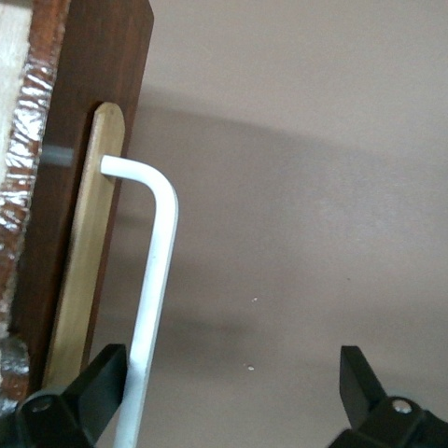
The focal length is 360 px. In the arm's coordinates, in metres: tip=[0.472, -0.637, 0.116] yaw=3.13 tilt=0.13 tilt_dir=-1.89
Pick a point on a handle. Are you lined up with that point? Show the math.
Handle: pixel (157, 270)
Going straight down, the gripper lands at: (238, 311)
Gap right in the image ≈ -0.029 m
Gap up in the image ≈ 0.046 m
Image right, in the arm's axes = (cos(yaw), sin(yaw)) = (cos(3.13), sin(3.13)) = (-1.000, 0.012)
Image up, in the arm's axes = (-sin(yaw), cos(yaw)) = (-0.012, -1.000)
Move = gap right × image right + gap up × image up = -0.029 × (-1.000, 0.012) + 0.046 × (-0.012, -1.000) = (0.028, -0.046) m
Goal = tip + move = (0.472, -0.637) + (0.028, -0.046) = (0.500, -0.683) m
Distance to move = √(0.028² + (-0.046)²) = 0.054 m
Lined up (within 0.02 m)? 0.054 ≥ 0.02, so no
